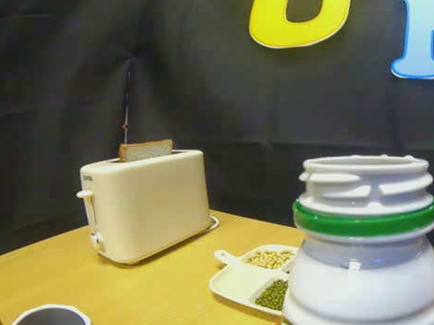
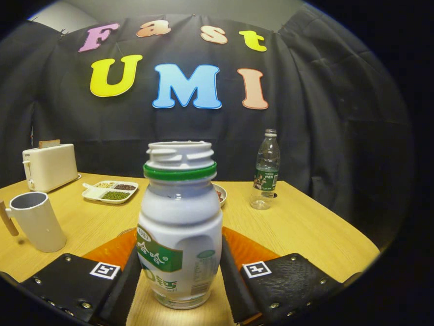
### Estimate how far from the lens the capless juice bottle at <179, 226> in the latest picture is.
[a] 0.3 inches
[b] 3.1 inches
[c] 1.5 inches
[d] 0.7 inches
b

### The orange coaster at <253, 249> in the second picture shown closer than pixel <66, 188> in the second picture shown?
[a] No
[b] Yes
b

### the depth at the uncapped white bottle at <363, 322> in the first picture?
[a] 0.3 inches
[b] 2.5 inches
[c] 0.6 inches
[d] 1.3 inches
b

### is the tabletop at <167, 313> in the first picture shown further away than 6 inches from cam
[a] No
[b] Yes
b

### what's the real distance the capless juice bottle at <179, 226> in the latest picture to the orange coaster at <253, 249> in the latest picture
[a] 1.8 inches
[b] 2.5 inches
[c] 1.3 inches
b

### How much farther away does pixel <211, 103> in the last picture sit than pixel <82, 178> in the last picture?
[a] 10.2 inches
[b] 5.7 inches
a

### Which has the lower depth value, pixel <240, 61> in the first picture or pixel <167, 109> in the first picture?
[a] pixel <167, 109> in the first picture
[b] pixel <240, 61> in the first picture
b

